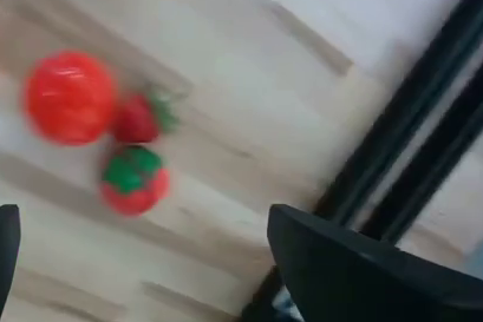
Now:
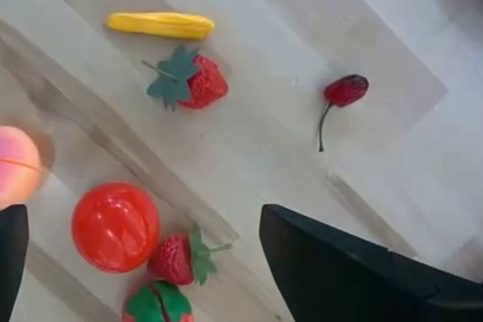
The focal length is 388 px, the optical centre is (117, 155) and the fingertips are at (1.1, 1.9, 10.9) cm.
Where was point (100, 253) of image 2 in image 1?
[62, 129]
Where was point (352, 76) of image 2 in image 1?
out of view
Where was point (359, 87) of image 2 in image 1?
out of view
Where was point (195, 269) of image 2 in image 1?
[158, 125]
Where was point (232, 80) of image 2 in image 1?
out of view
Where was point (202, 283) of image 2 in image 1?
[166, 137]
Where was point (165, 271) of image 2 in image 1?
[131, 133]
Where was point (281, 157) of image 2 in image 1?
out of view
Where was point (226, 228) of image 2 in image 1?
[179, 79]
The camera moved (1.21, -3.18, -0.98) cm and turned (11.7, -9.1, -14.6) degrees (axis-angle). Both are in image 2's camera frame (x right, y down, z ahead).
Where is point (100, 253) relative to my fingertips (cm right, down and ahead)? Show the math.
Same point in image 1: (62, 129)
Lens distortion: small
Without the rotation = (62, 129) rotated by (-11.7, 9.1, 14.6) degrees = (122, 203)
Disparity in y = 203 - 253 = -50 px
Pixels from centre = 203 - 155 = 48 px
Depth = (focal length * move down - pixels from centre * move ahead) / disparity = (388 * (-3.18) - 48 * (-0.98)) / (-50) = (-1233.84 - (-47.04)) / (-50) = -1186.8 / (-50) = 23.7 cm
Right of the camera = (x - centre x) * depth / focal length = (100 - 117) * 23.7 / 388 = -1.0 cm
Down from the camera = (y - centre y) * depth / focal length = (253 - 155) * 23.7 / 388 = 6.0 cm
From the fingertips = (right, down, depth) - fingertips = (-1.0, 6.0, 23.7) - (1.1, 1.9, 10.9) = (-2.1, 4.1, 12.8) cm
Between the fingers? no
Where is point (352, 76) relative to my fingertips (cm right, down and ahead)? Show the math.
Same point in image 1: out of view, so can't triangulate
Depth by eye: about 23.6 cm
Right of the camera: about 14.5 cm
Down from the camera: about -4.9 cm
From the fingertips = (right, down, depth) - fingertips = (14.5, -4.9, 23.6) - (1.1, 1.9, 10.9) = (13.4, -6.8, 12.7) cm
Between the fingers? no
